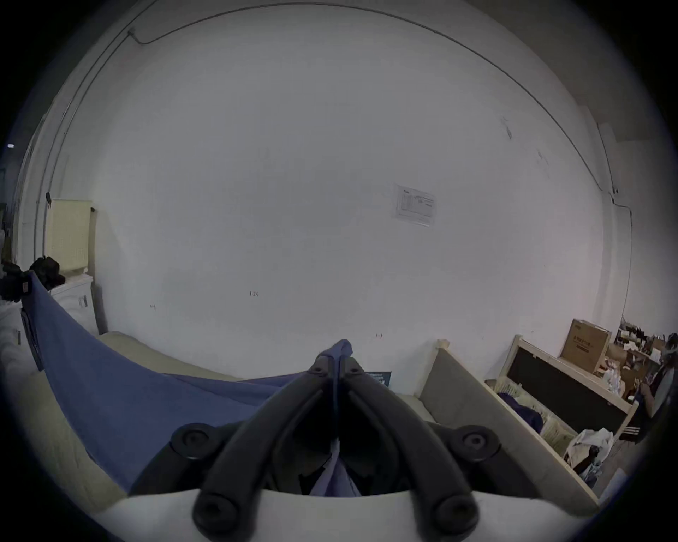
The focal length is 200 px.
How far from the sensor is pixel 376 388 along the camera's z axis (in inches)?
2.90

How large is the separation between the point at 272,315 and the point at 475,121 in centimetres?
159.6

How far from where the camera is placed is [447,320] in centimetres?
96.9

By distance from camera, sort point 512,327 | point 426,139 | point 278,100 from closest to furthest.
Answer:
point 278,100 < point 426,139 < point 512,327

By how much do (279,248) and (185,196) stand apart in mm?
548

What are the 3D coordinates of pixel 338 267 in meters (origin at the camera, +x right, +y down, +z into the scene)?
(-0.003, -0.018, 0.863)

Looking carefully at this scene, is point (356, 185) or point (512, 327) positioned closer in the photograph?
point (356, 185)

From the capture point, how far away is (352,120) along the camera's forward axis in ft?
2.502

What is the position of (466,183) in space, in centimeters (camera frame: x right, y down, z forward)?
(68.3, -47.2, 86.9)

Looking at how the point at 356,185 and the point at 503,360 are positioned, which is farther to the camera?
the point at 503,360

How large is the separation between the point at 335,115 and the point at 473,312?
1268mm

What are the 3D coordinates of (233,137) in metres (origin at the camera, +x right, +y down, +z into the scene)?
(-0.488, -0.616, 0.707)

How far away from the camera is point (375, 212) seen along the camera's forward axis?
0.846 metres

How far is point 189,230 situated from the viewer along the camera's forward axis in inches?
29.58

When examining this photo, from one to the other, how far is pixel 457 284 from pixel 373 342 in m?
0.538

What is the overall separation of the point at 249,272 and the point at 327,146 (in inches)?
25.67

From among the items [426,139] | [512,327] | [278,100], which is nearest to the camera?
[278,100]

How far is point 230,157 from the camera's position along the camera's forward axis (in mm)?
724

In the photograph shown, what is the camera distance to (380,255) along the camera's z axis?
0.877 meters

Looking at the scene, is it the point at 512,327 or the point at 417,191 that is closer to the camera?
the point at 417,191

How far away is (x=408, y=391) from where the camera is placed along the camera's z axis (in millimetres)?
1003

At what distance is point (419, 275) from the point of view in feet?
2.991

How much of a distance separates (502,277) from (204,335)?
1716 millimetres
